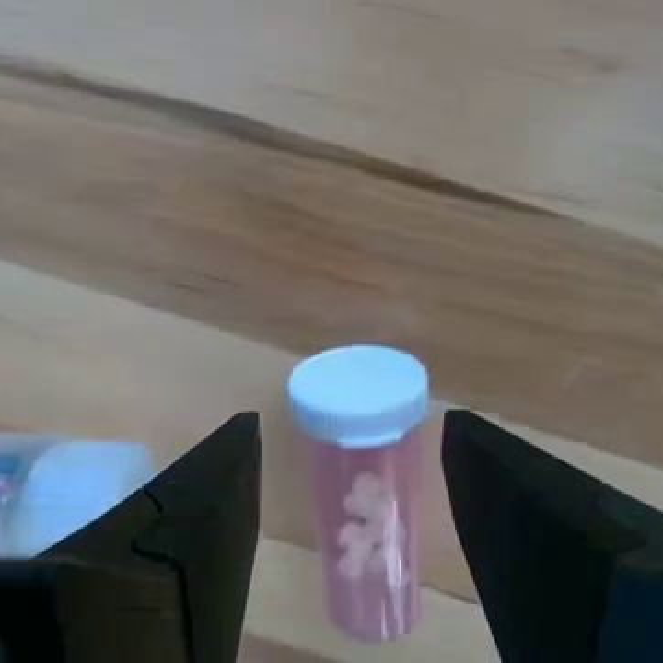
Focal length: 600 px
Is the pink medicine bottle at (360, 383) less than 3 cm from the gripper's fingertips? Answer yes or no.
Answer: Yes.
